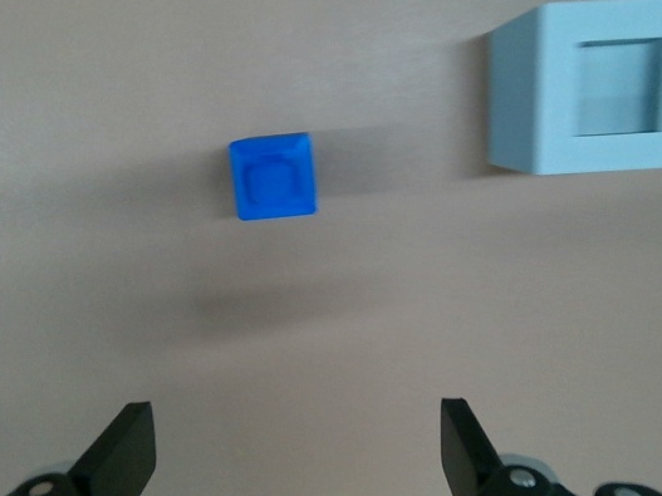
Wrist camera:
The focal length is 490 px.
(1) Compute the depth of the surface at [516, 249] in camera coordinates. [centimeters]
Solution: ~35.6 cm
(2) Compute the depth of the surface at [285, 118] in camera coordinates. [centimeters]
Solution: ~32.7 cm
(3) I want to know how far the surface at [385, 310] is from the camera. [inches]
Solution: ~14.3 in
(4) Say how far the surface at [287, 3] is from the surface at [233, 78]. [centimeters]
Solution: ~6.0 cm
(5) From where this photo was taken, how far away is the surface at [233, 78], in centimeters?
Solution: ~31.9 cm
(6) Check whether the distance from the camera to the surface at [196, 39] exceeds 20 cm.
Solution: yes
